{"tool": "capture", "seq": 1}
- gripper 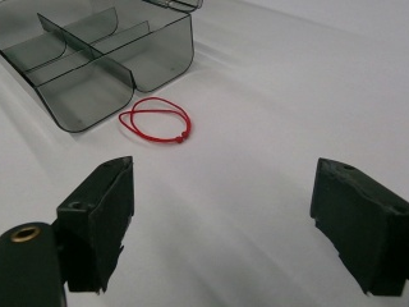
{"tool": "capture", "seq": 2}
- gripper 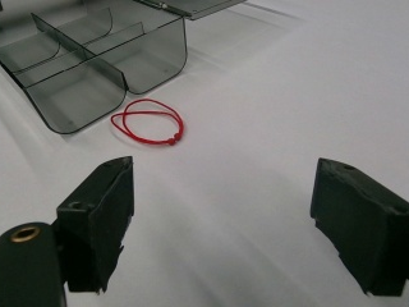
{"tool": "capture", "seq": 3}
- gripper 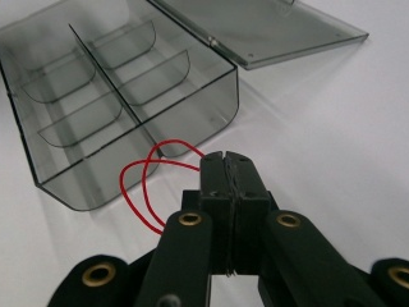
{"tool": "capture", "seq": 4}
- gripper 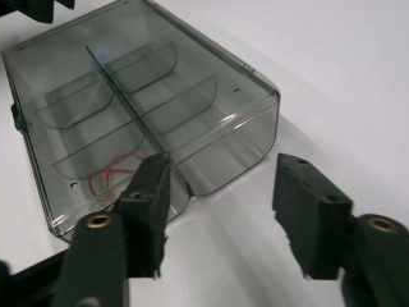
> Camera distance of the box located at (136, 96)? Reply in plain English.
About 232 millimeters from the camera.
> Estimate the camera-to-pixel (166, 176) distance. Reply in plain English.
It's about 88 millimeters away.
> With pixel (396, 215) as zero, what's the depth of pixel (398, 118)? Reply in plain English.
It's 37 millimeters farther away.
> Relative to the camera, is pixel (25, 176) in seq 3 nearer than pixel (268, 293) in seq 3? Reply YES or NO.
NO.
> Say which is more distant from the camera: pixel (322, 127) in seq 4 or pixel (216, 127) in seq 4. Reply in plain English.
Pixel (322, 127) in seq 4, by depth.
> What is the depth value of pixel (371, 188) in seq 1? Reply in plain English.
I'd say 76 millimeters.
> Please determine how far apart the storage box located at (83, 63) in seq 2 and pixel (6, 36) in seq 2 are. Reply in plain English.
roughly 180 millimeters
